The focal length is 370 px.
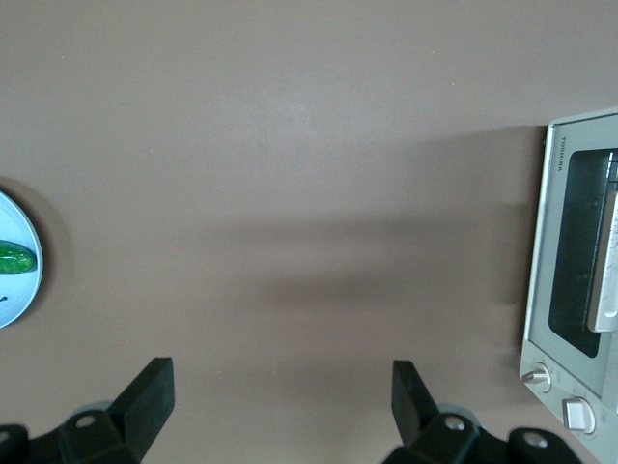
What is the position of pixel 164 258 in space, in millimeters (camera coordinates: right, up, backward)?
(-214, -37, -535)

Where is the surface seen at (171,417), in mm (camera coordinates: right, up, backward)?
(-221, -288, -576)

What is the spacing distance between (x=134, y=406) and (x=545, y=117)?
0.578 meters

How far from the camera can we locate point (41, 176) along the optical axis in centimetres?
51.5

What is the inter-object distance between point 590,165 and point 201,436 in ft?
2.132

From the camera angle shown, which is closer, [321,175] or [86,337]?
[321,175]

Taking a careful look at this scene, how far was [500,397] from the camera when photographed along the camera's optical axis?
57.1cm

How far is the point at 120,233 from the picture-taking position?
528 millimetres

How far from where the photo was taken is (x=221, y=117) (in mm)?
503

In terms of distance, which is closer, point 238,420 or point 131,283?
point 131,283

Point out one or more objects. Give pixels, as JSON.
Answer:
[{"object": "bar handle", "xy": [606, 261]}]

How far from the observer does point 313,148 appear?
51.0 centimetres

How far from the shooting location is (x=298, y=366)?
562 mm

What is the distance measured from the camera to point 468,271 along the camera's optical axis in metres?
0.536

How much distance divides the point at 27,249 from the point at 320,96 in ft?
1.513

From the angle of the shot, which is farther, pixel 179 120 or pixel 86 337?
pixel 86 337

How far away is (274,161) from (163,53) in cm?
20.3

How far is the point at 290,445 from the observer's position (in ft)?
1.917
